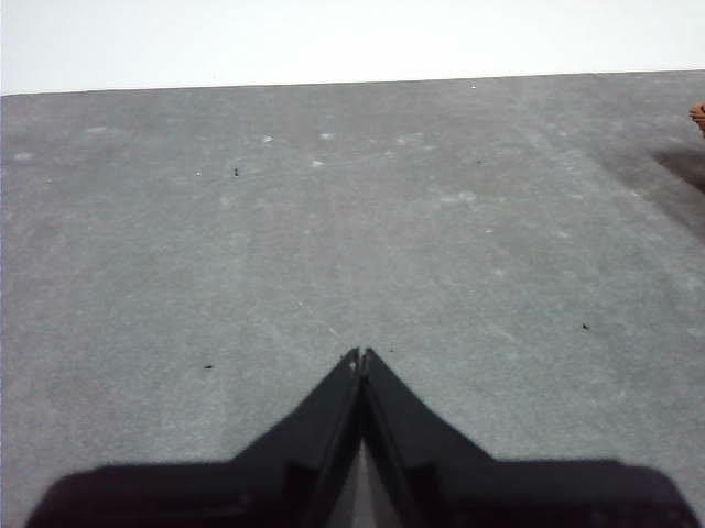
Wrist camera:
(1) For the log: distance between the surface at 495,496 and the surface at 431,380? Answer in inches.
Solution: ~8.3 inches
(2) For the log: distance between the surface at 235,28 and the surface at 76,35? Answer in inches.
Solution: ~7.3 inches
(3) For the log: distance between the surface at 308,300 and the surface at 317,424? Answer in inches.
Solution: ~8.7 inches
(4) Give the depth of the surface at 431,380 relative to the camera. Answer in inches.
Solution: ~10.2 inches
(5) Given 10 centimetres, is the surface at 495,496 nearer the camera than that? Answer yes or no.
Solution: yes
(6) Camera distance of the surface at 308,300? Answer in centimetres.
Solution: ~31.1 centimetres
